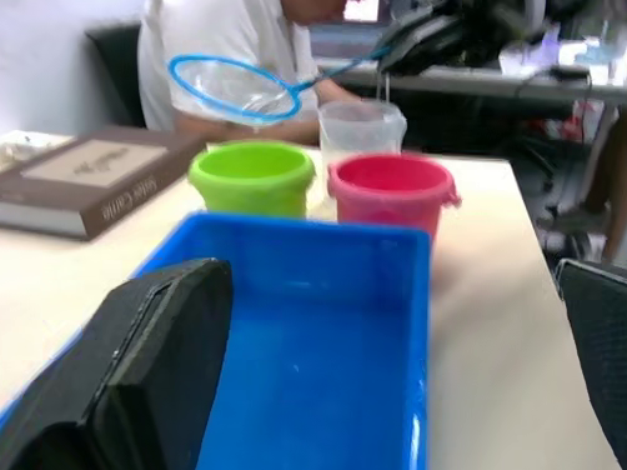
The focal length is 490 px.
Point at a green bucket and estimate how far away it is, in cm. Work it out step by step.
Position in the image: (271, 193)
Edge pixels: (190, 172), (311, 182)
Size in pixels = √((311 − 190)² + (182 − 172)²) = 121 px
Real size ≈ 10.5 cm
Distance from the camera = focal length × real size / size in pixels = 490 × 10.5 / 121 = 42.5 cm
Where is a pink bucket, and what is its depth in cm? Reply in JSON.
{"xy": [389, 181], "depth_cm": 47.1}
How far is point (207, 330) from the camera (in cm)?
8.1
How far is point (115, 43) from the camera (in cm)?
92.4
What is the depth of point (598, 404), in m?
0.085
